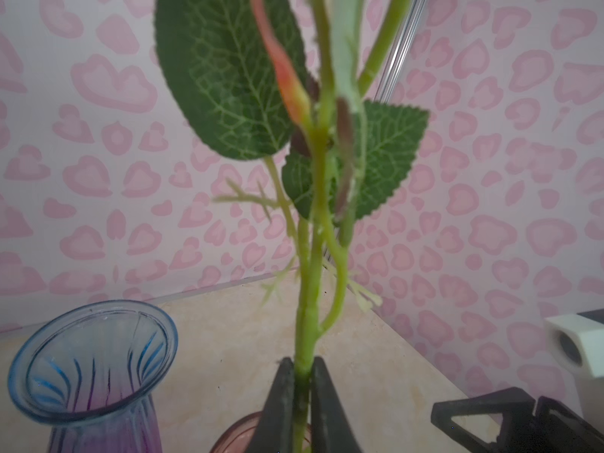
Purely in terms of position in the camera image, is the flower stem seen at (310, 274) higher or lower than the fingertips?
Higher.
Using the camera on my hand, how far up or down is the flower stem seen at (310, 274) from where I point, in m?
Up by 0.039 meters.
